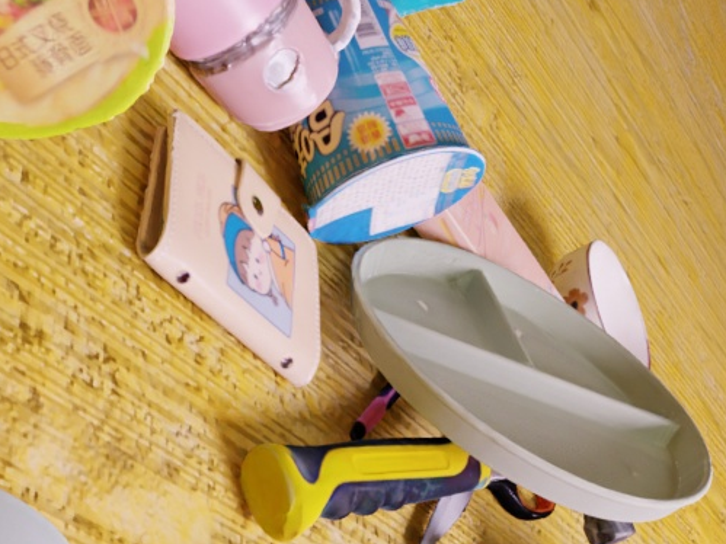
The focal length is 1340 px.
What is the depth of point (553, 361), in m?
0.72
